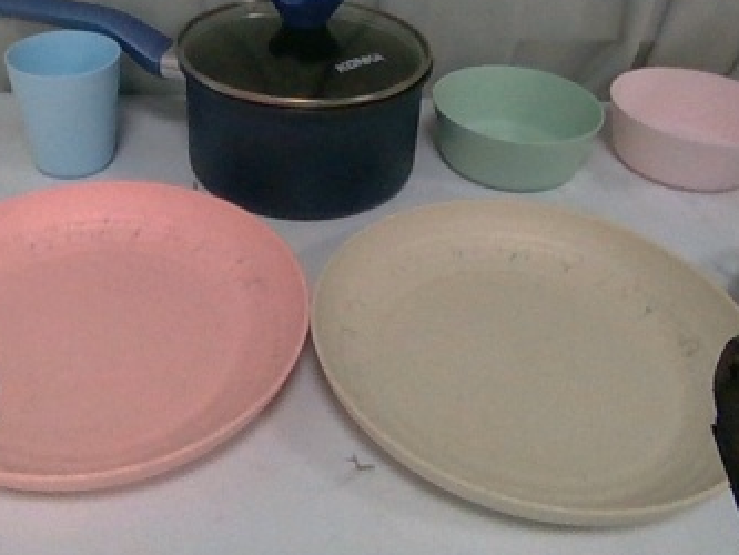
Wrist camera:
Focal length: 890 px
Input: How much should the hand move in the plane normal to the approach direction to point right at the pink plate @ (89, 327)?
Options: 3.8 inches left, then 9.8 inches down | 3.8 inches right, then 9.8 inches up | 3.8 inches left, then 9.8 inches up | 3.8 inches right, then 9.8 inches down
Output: 3.8 inches left, then 9.8 inches down
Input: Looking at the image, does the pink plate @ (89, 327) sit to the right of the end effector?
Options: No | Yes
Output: No
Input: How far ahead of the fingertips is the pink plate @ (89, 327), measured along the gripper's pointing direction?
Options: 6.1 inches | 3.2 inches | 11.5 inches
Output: 11.5 inches
